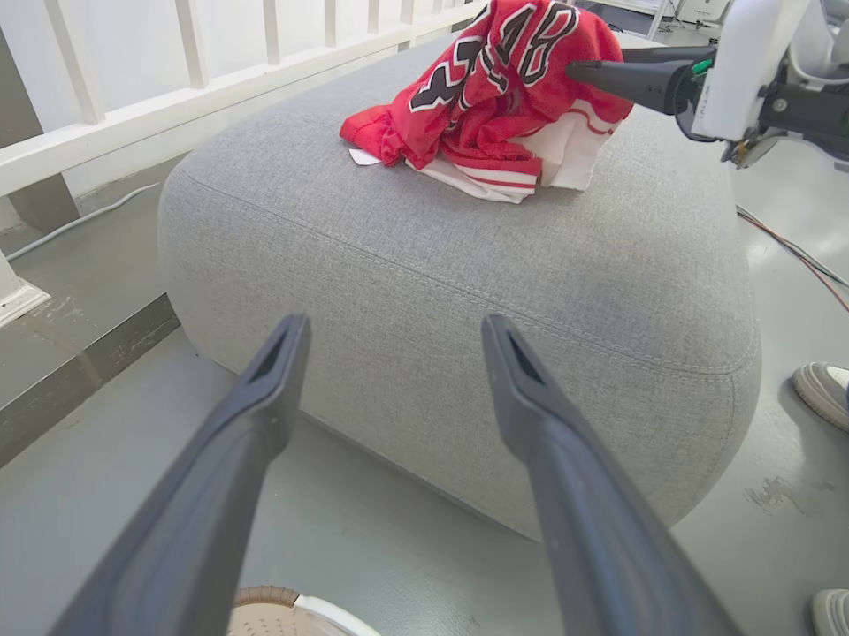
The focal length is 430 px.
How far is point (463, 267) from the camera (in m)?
0.32
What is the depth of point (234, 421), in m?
0.08
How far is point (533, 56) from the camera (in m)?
0.28
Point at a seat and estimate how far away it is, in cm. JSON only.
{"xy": [453, 264], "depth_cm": 31.6}
